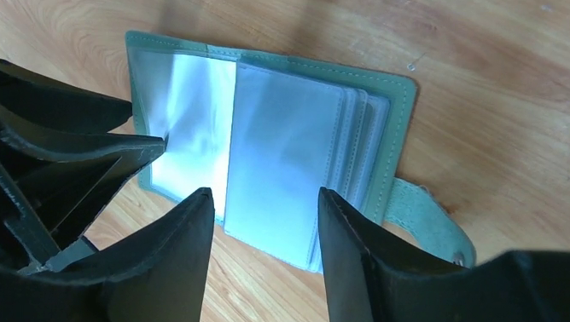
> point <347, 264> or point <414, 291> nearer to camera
The nearer one is point <414, 291>.
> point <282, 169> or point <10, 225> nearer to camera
The nearer one is point <10, 225>.
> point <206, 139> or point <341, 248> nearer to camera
The nearer one is point <341, 248>.
